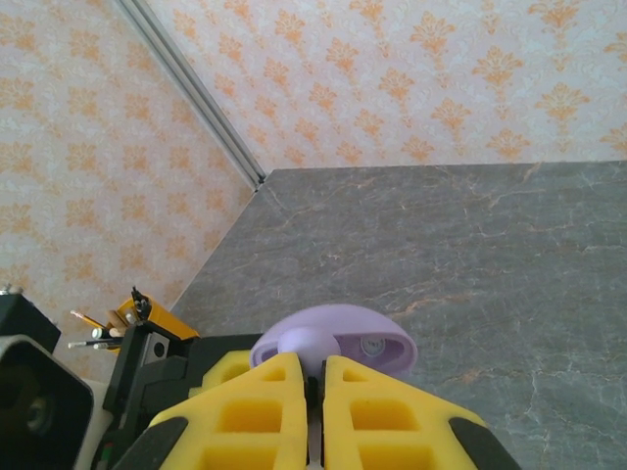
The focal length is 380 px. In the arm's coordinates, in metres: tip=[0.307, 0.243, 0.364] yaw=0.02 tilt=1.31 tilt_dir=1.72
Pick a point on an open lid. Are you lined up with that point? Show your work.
Open lid: pixel (378, 344)
Where the gripper would land if it went straight down: (318, 375)
Error right in the image ≈ 0.011 m
Error up in the image ≈ 0.014 m
Image right, in the arm's axes = (cos(yaw), sin(yaw)) = (cos(0.02), sin(0.02)) = (1.000, 0.020)
Image up, in the arm's axes = (-sin(yaw), cos(yaw)) = (-0.020, 1.000)
Move = error right × image right + error up × image up = 0.011 × (1.000, 0.020) + 0.014 × (-0.020, 1.000) = (0.011, 0.014) m
Target = tip + move = (0.307, 0.243) + (0.011, 0.014) = (0.318, 0.257) m
Length of the move = √(0.011² + 0.014²) = 0.018 m
Lined up (within 0.02 m)? 0.018 < 0.02, so yes
